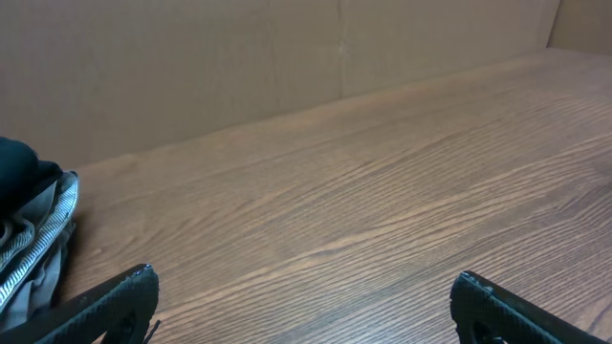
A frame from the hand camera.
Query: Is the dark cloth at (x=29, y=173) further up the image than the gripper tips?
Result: yes
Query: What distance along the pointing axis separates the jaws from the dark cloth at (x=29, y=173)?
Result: 163 mm
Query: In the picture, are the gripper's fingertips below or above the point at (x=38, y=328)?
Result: above
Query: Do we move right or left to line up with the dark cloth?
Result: left
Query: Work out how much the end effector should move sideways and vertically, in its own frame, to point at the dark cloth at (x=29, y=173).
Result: left by 236 mm and down by 43 mm
